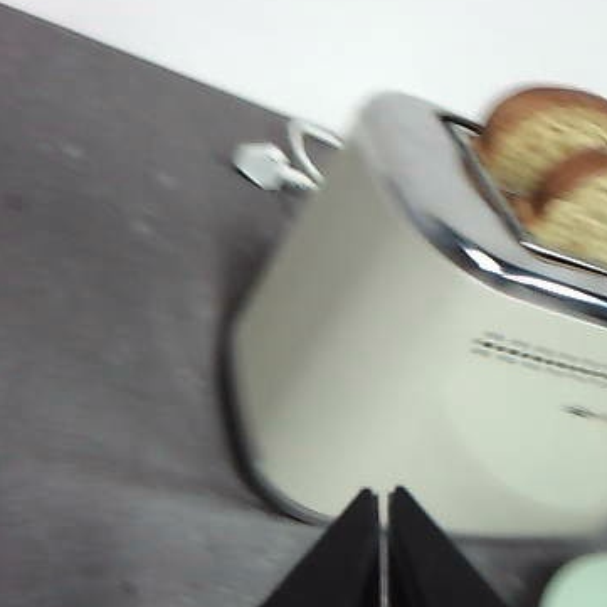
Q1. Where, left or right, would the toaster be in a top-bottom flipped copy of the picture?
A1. Right

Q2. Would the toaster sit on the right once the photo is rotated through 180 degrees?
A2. No

